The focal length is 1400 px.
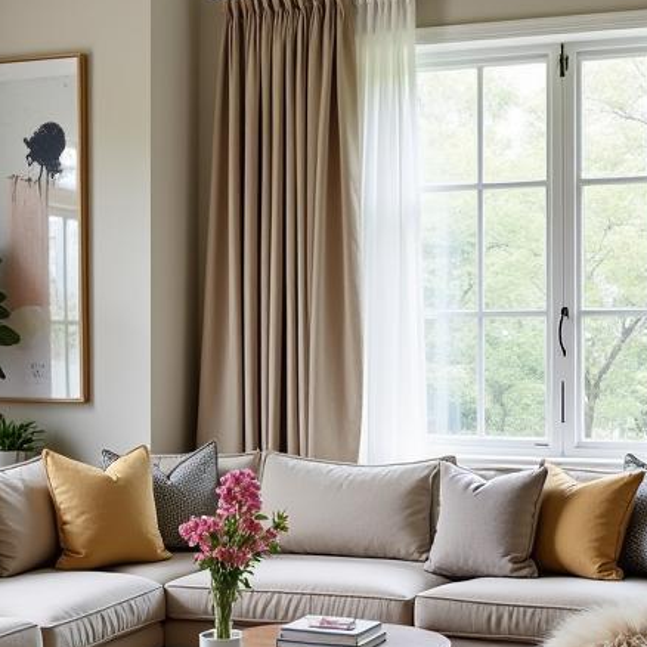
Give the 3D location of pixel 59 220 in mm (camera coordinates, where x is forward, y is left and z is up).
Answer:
(5871, 1108, 431)

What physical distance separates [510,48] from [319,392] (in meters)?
1.62

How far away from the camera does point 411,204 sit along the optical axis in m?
5.82

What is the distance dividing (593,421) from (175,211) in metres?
1.96

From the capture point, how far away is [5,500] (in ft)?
15.8

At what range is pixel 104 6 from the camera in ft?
19.2

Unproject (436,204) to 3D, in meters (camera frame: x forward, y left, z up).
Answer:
(5.90, -0.48, 0.50)

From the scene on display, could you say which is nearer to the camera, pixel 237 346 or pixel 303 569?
pixel 303 569

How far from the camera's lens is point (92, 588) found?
4509 millimetres

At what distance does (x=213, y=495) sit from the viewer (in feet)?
17.5

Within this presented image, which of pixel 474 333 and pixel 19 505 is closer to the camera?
pixel 19 505

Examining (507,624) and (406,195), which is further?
(406,195)

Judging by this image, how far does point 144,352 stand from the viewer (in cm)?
575

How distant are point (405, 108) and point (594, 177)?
83cm

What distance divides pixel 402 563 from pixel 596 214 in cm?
169

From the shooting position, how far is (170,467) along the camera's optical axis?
5.38m

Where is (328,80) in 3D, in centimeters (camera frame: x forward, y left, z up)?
(585, -2, 101)

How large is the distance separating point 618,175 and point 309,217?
127cm

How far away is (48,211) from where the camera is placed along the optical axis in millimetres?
5894

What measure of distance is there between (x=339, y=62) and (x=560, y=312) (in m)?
1.38

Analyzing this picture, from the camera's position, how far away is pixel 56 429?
5906 millimetres
